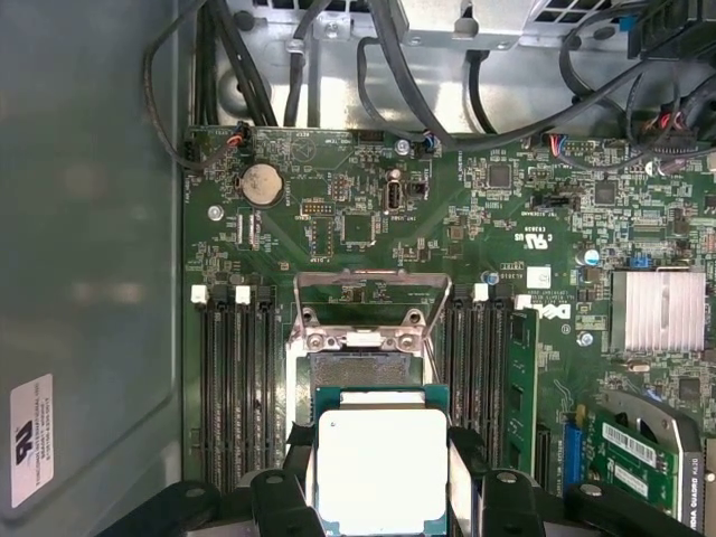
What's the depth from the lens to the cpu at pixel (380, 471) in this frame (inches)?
approx. 5.7 in
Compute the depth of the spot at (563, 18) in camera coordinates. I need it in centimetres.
approx. 23.3 cm
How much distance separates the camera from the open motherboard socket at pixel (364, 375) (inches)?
approx. 9.0 in
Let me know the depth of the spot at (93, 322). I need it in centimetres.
approx. 14.4 cm
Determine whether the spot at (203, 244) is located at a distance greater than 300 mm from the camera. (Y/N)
N
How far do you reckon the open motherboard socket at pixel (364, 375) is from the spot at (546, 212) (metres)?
approx. 0.130 m
